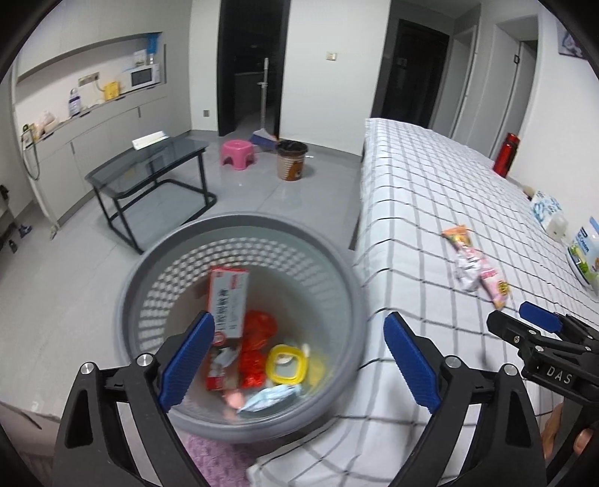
Input: Where along the depth axis is the point at column 150, row 106, counting from the camera?
Output: The point at column 150, row 106 is at a depth of 66.8 inches.
Input: Find the depth of the point at column 365, row 399.
Output: In camera coordinates, the point at column 365, row 399 has a depth of 5.5 inches.
Input: Estimate how far from the lens the point at column 483, row 191 is.
Output: Along the camera's viewing axis, the point at column 483, row 191 is 16.8 inches out.
Input: distance from camera to the point at column 278, row 308?
Output: The point at column 278, row 308 has a depth from the camera of 15.6 inches.
Input: The point at column 405, row 78 or the point at column 268, row 185: which one is nearer the camera?
Output: The point at column 405, row 78 and the point at column 268, row 185 differ in depth, and the closer of them is the point at column 268, row 185.
Input: Can you tell how far the point at column 204, row 275 is from the camera?
Output: The depth of the point at column 204, row 275 is 12.8 inches.
